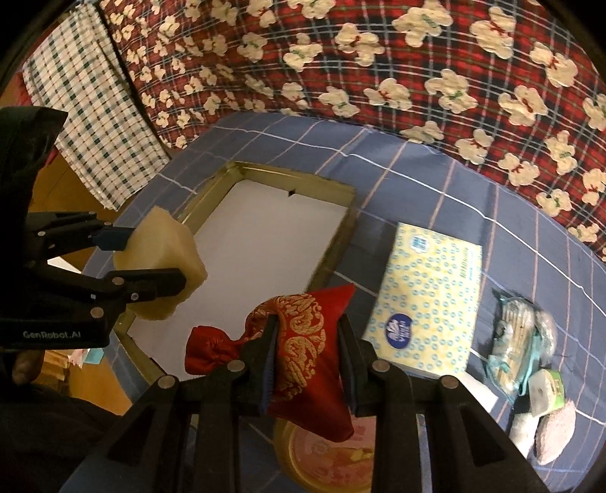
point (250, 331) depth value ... 12.7 cm
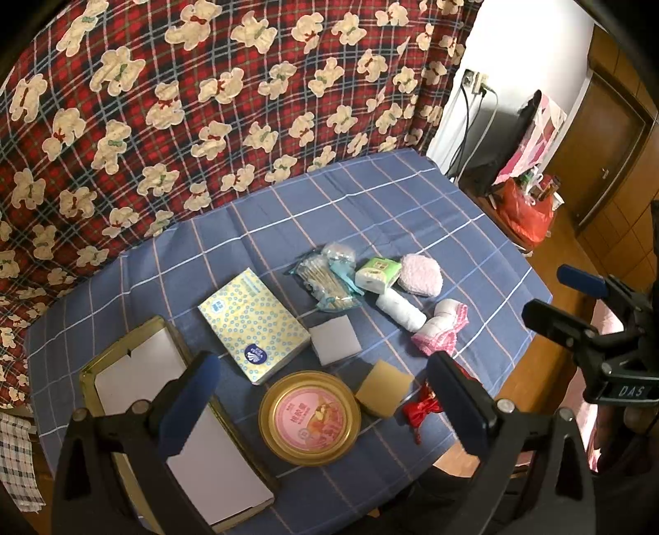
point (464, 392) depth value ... 7.3 cm
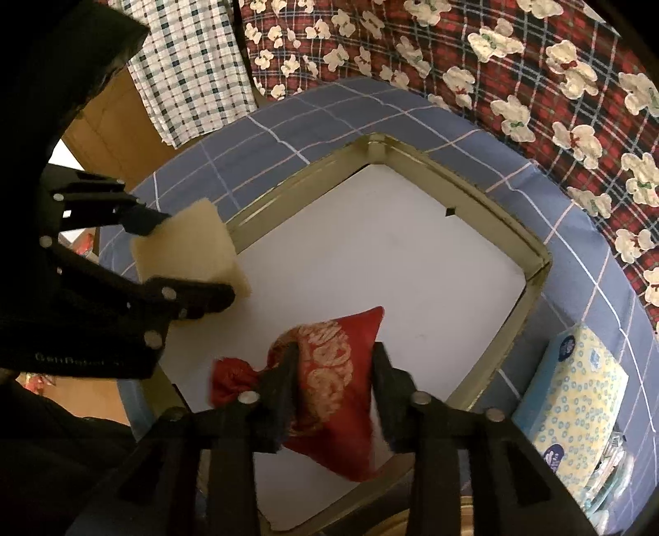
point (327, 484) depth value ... 13.2 cm
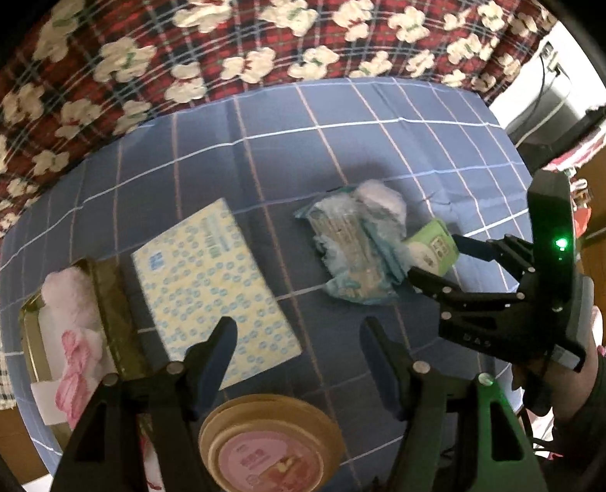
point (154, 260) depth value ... 15.6 cm
